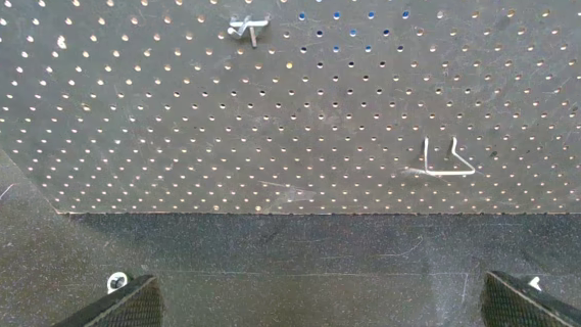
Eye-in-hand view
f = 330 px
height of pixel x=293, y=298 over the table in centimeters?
Its height is 0.0 centimetres.
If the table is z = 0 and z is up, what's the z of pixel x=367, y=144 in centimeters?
It's 10.8 centimetres up.
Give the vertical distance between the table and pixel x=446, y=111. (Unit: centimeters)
Its height is 14.6 centimetres.
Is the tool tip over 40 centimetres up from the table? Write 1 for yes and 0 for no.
0
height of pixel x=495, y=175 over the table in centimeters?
Its height is 6.5 centimetres.
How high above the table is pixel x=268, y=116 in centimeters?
It's 14.2 centimetres up.
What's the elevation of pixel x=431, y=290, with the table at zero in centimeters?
Its height is 0.0 centimetres.
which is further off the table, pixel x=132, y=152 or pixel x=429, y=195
Pixel x=132, y=152 is higher.
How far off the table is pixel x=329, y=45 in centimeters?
Its height is 20.8 centimetres.
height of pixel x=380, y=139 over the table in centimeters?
It's 11.4 centimetres up.
